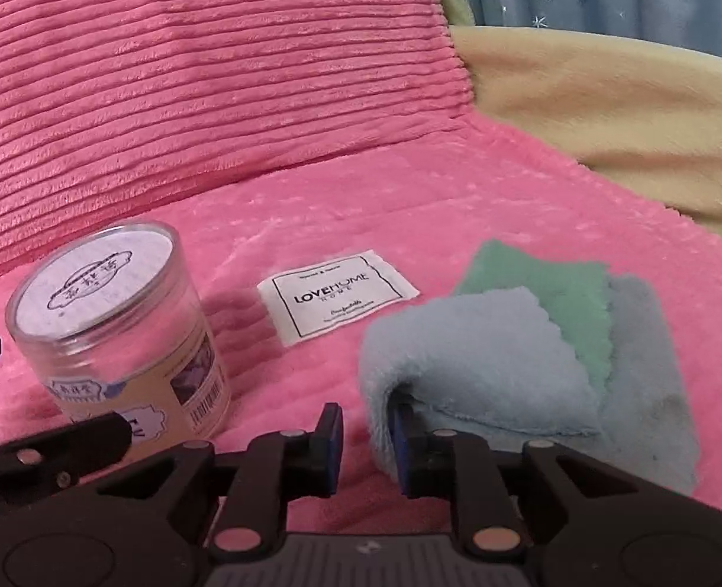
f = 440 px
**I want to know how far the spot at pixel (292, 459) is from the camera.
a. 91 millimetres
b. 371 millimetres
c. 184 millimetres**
a

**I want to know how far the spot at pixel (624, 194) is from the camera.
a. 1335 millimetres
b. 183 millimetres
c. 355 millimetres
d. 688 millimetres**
c

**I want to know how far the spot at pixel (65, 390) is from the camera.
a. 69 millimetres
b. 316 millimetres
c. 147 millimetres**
c

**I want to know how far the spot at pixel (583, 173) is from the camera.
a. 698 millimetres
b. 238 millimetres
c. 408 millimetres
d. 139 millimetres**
c

